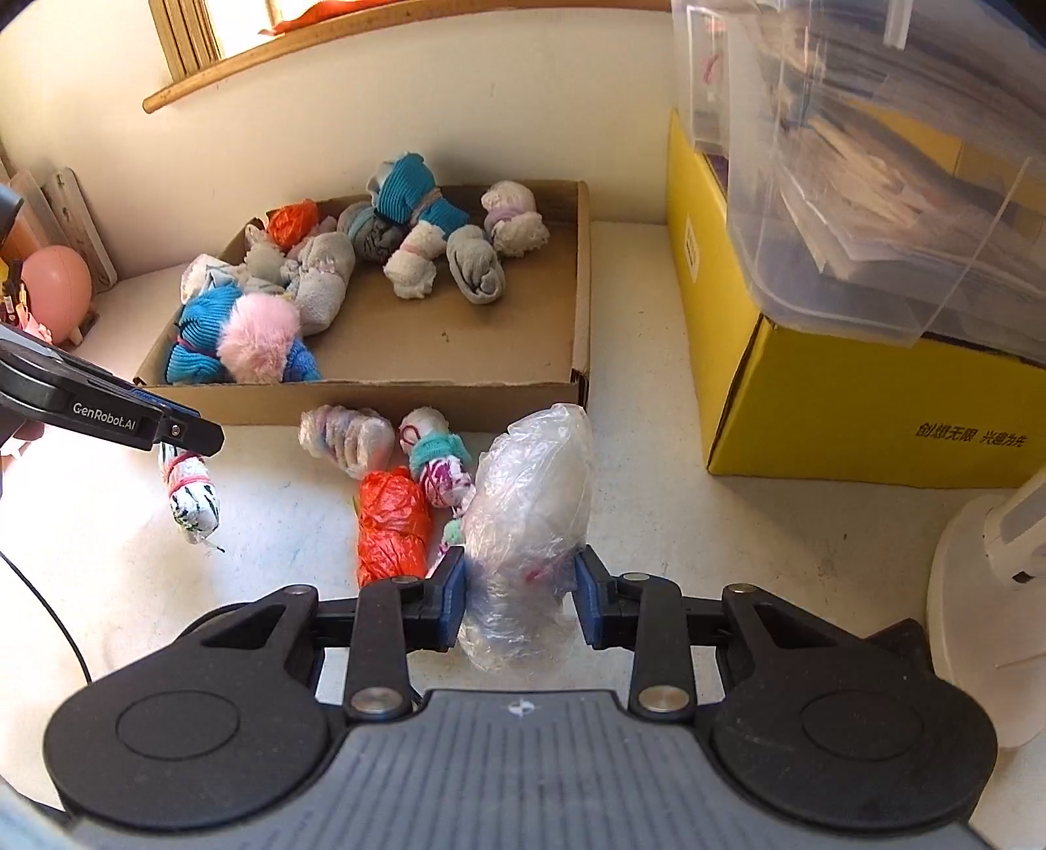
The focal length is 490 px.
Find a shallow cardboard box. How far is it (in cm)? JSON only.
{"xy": [491, 364], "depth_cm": 28.8}
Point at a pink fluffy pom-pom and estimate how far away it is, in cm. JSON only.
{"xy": [259, 331], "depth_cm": 24.9}
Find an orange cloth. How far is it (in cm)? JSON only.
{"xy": [393, 509], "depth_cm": 21.3}
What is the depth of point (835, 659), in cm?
6.0
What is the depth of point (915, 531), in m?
0.21
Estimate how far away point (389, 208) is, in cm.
31.8
